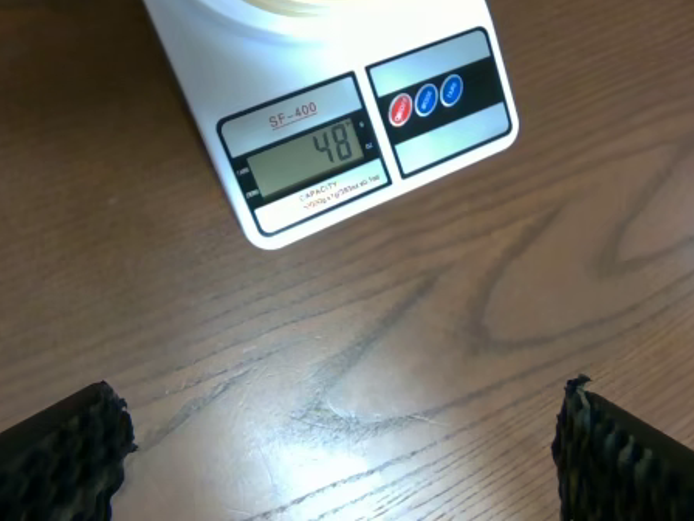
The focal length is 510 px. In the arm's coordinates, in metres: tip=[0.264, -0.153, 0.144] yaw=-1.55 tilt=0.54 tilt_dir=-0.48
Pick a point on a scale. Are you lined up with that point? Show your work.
Scale: pixel (347, 92)
Where the gripper would land: (257, 316)
Offset right in the picture ≈ 0.037 m
Offset up in the picture ≈ 0.104 m
Picture right, in the arm's axes = (cos(yaw), sin(yaw)) = (cos(-1.55), sin(-1.55)) = (0.021, -1.000)
Picture up, in the arm's axes = (-sin(yaw), cos(yaw)) = (1.000, 0.021)
Move = offset right × picture right + offset up × picture up = 0.037 × (0.021, -1.000) + 0.104 × (1.000, 0.021) = (0.105, -0.035) m
Goal = tip + move = (0.264, -0.153) + (0.105, -0.035) = (0.369, -0.188) m
Length of the move = √(0.105² + (-0.035)²) = 0.111 m
Lined up (within 0.02 m)? 0.111 ≥ 0.02, so no
